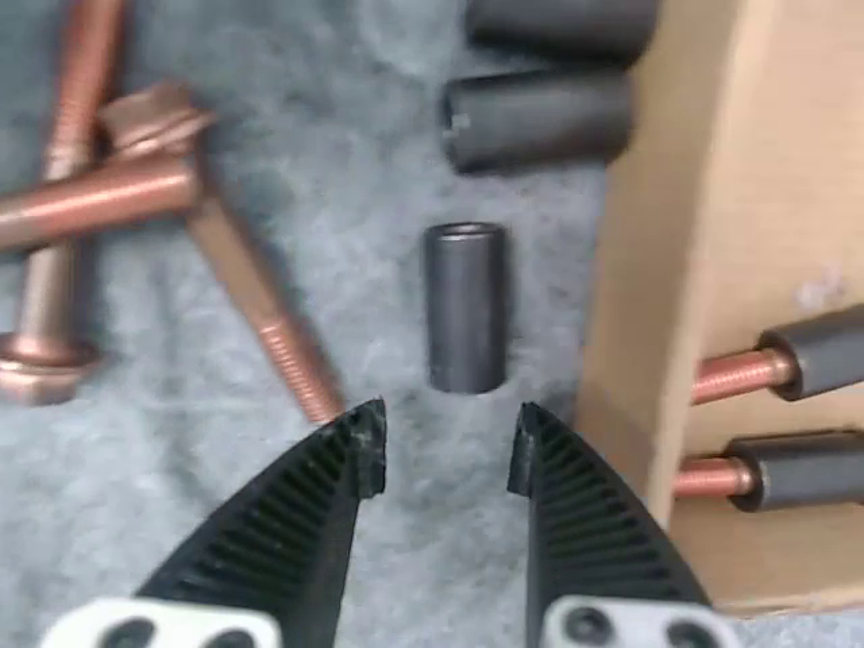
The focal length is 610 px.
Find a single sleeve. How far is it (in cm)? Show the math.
Pixel: (466, 324)
Edge pixels: (467, 223), (467, 393)
Apparent size = 393 − 223 = 170 px
Real size ≈ 3.8 cm
Depth = focal length × real size ÷ apparent size = 610 × 3.8 ÷ 170 = 13.6 cm
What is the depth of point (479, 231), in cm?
12.8
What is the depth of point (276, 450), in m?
0.14
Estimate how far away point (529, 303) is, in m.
0.15
